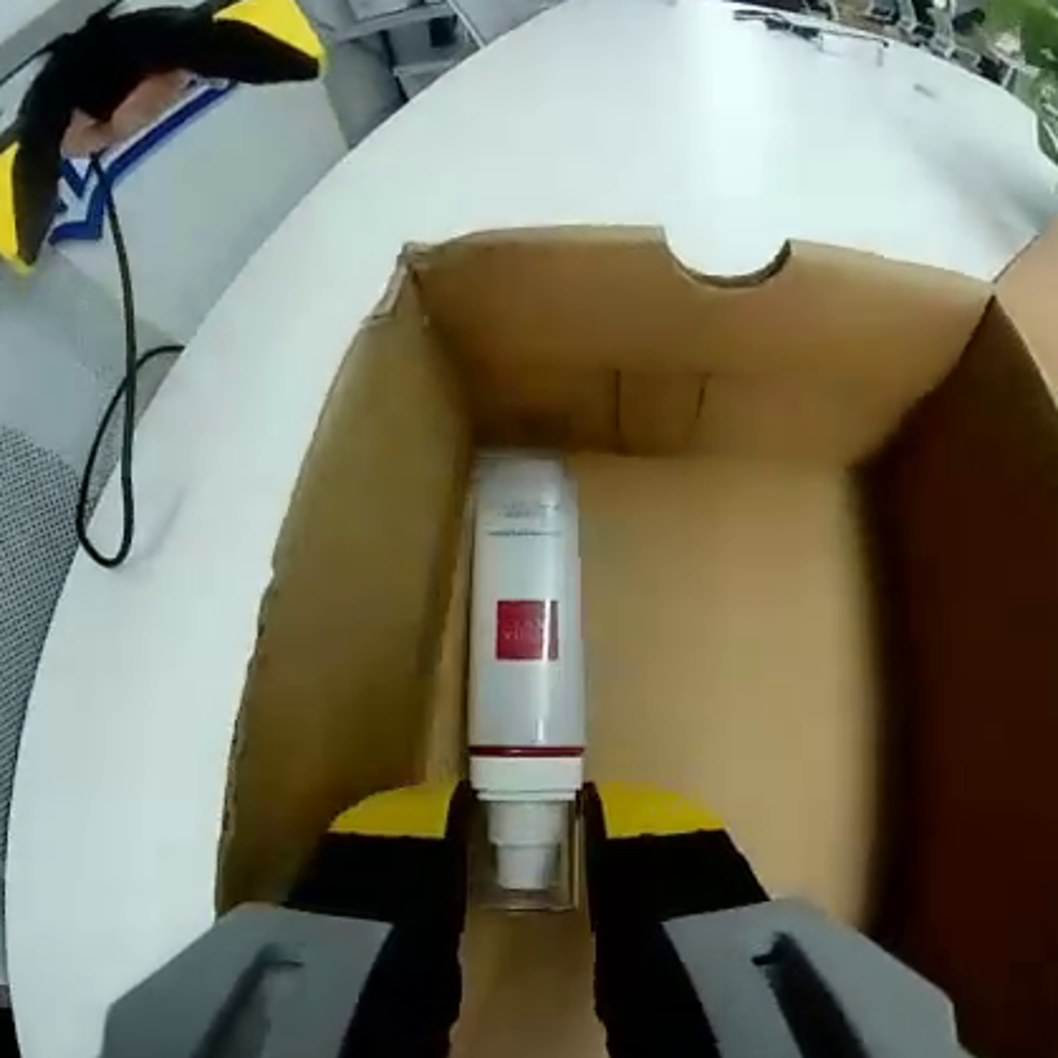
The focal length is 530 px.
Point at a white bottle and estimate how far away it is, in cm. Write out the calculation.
Pixel: (529, 698)
Edge pixels: (470, 671), (582, 671)
Size in the image = 582 - 470 = 112 px
True size ≈ 2.7 cm
Distance from the camera = focal length · true size / size in the image = 530 · 2.7 / 112 = 12.8 cm
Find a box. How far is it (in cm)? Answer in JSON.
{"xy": [877, 640], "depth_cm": 13.7}
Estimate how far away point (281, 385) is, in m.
0.226
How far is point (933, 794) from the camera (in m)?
0.102
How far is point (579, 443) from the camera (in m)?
0.171
